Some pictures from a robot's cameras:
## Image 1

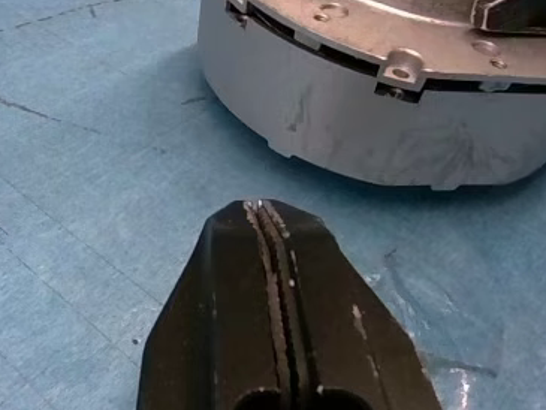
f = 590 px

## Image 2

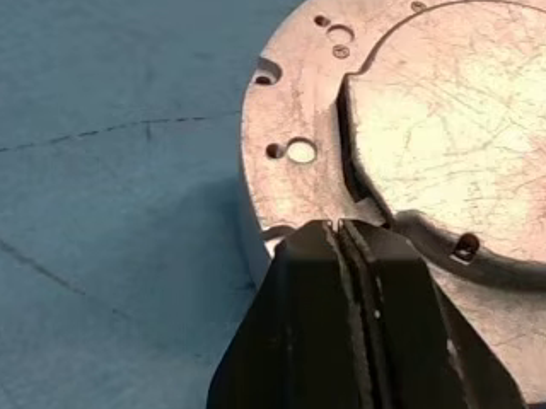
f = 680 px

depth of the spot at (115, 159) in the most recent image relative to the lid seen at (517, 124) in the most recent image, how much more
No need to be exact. about 4 centimetres
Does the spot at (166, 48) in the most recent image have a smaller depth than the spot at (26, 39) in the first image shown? no
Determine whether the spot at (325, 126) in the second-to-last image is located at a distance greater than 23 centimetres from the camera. no
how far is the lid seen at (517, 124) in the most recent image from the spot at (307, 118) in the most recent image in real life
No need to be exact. about 4 centimetres
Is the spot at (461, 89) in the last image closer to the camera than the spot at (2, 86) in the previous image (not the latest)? yes
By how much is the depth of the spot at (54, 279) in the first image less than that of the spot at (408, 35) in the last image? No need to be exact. 2 centimetres
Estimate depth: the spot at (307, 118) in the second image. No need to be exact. about 12 centimetres
